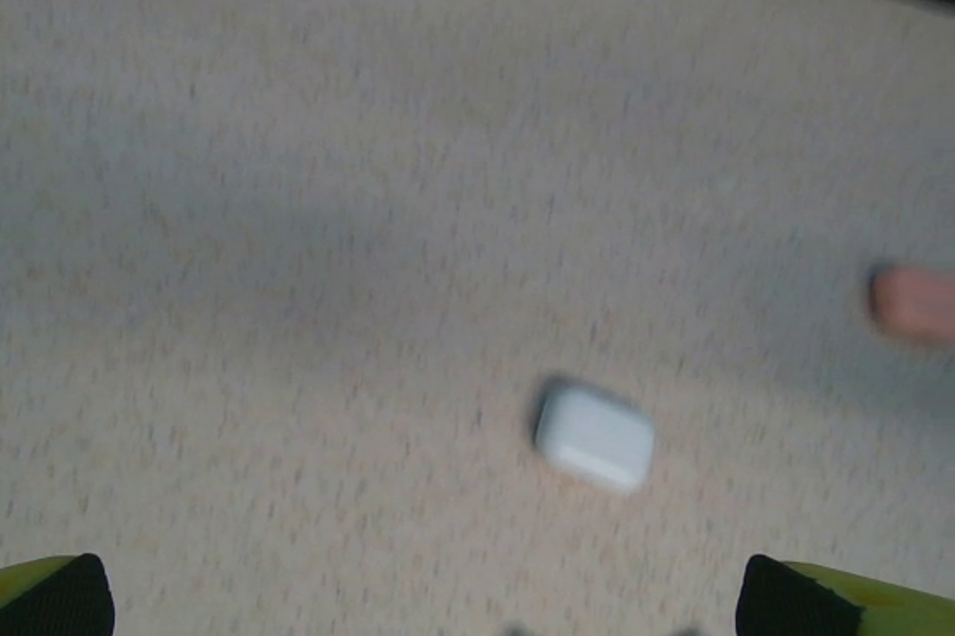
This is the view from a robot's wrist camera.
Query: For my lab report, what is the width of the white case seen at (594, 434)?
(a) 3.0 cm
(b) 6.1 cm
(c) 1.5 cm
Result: (b)
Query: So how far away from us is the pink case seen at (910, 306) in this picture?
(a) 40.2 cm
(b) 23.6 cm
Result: (a)
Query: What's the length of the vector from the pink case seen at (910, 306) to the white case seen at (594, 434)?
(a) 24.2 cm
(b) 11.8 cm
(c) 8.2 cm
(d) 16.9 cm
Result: (a)
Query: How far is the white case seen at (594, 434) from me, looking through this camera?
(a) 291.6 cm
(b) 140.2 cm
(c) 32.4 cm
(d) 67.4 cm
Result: (c)
